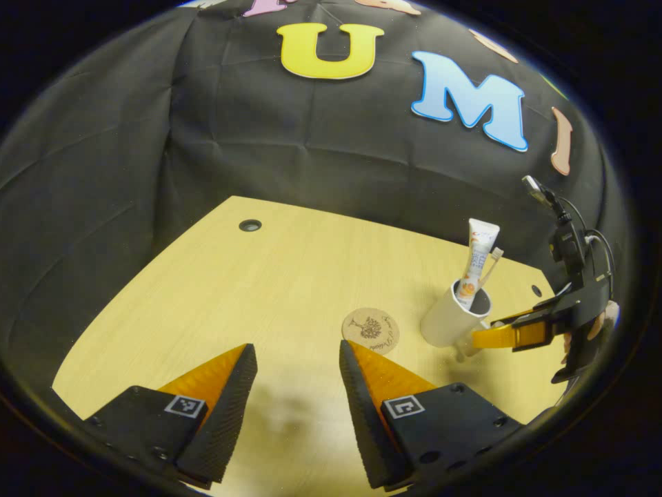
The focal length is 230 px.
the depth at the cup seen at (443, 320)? 29.1 cm.
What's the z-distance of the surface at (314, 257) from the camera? 46.7 cm.
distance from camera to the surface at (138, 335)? 21.5 cm.
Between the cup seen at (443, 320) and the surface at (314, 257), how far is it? 29.4 cm.
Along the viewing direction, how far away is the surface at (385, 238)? 57.8 cm.
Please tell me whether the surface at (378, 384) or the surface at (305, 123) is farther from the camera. The surface at (305, 123).
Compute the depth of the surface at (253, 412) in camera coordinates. 18.2 cm.
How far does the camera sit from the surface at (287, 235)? 52.2 cm.
